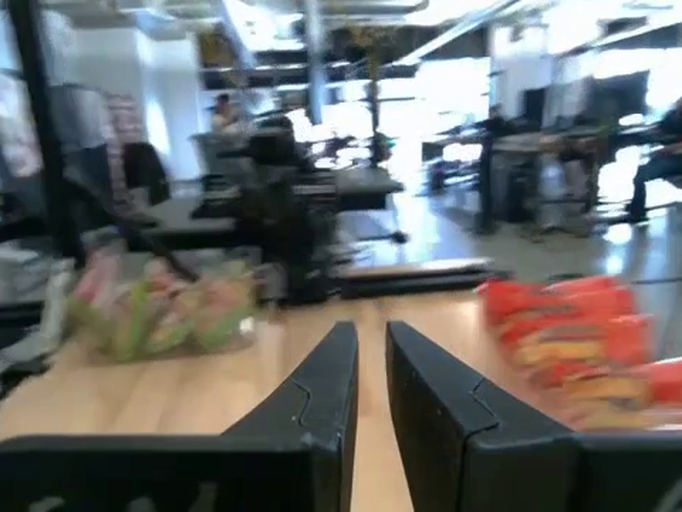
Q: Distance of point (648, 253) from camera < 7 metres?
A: Yep
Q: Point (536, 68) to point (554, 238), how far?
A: 1.81 metres
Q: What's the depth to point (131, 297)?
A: 0.61 metres
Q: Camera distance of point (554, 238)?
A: 4.20 metres
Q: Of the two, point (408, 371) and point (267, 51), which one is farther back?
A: Point (267, 51)
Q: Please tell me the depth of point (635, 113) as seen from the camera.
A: 4.11 metres
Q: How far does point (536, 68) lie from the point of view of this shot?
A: 4.70 metres
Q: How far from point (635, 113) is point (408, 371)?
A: 4.96 metres
